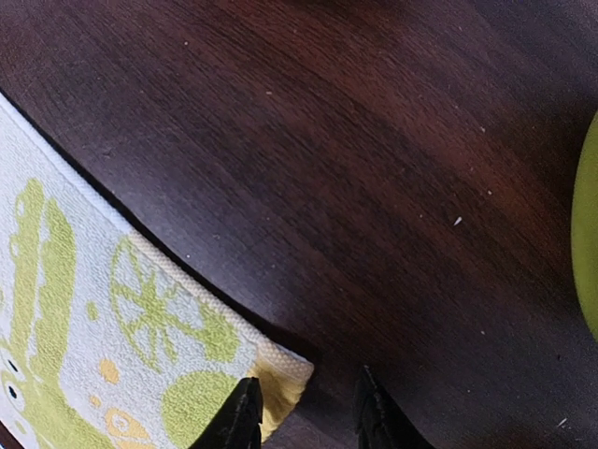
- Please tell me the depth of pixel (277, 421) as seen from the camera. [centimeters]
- ~9.7 centimeters.
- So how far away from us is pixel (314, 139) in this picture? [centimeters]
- ~8.8 centimeters.
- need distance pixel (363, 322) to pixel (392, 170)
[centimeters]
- ~4.5 centimeters.
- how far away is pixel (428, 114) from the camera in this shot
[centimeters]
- ~8.2 centimeters.
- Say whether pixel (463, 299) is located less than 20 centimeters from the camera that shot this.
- Yes.
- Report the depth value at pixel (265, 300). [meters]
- ~0.095 meters.
